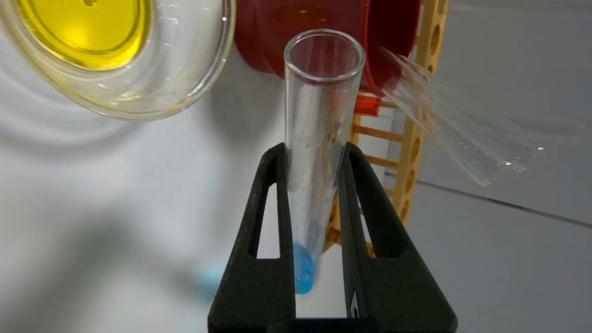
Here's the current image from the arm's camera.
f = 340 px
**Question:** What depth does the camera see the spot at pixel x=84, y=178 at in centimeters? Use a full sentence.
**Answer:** The distance from the camera to the spot at pixel x=84, y=178 is 15.0cm.

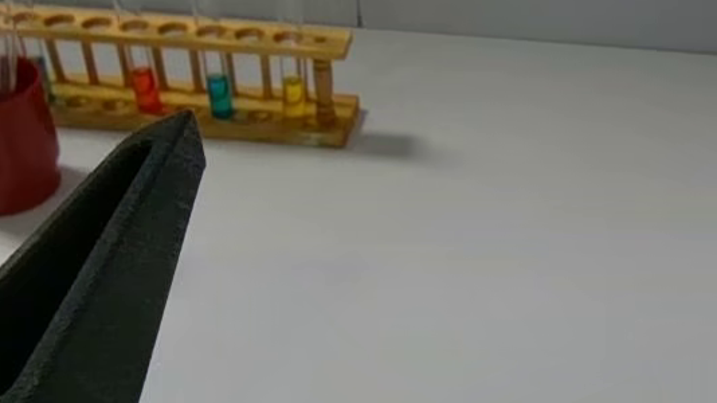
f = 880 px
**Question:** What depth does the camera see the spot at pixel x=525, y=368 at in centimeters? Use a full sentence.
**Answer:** The distance from the camera to the spot at pixel x=525, y=368 is 50.2cm.

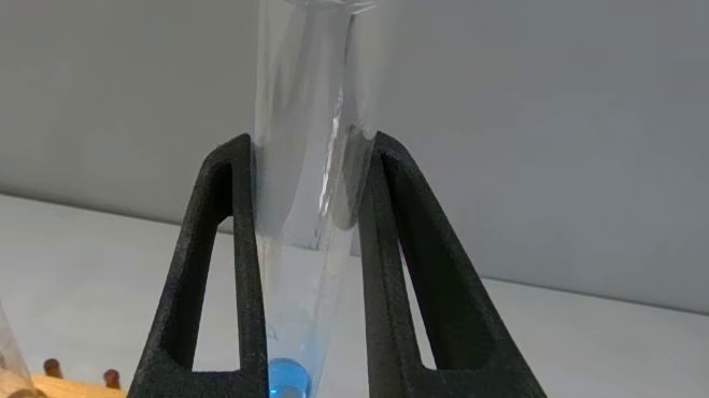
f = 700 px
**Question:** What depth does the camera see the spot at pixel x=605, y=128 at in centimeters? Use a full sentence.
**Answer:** The distance from the camera to the spot at pixel x=605, y=128 is 42.4cm.

